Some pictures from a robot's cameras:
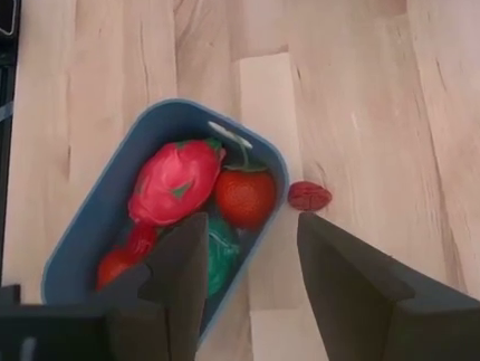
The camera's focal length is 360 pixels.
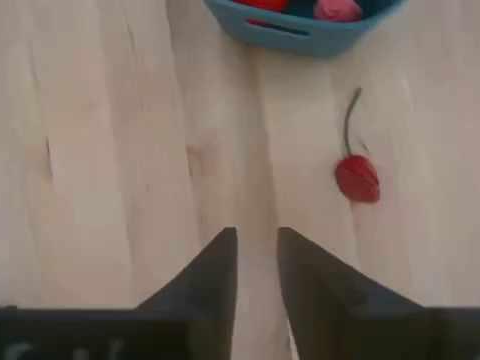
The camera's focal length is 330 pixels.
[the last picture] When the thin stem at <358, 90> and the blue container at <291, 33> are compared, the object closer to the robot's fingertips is the blue container.
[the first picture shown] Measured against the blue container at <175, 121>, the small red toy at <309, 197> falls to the right in the image.
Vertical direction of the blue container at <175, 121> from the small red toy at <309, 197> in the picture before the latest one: up
